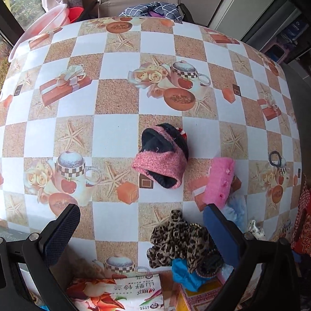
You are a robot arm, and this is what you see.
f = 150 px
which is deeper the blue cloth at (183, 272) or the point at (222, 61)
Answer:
That would be the point at (222, 61).
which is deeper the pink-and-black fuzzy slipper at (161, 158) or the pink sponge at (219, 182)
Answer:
That would be the pink sponge.
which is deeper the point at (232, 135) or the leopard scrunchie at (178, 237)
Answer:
That would be the point at (232, 135).
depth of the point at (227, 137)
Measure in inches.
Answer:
Around 9.1 inches.
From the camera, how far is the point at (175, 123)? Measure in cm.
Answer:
Close to 21.8 centimetres.
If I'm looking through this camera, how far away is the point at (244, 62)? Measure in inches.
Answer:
Depth: 10.1 inches.
